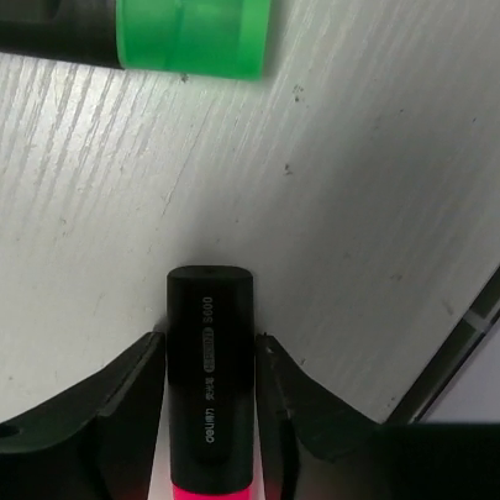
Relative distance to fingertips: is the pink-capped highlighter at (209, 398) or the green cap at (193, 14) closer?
The pink-capped highlighter
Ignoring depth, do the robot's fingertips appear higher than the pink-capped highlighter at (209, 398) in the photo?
Yes
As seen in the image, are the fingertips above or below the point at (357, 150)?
Below
